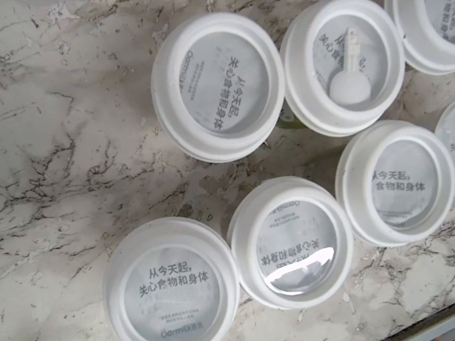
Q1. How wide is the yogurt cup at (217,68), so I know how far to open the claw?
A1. Around 0.067 m

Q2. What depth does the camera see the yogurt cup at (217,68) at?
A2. Around 0.169 m

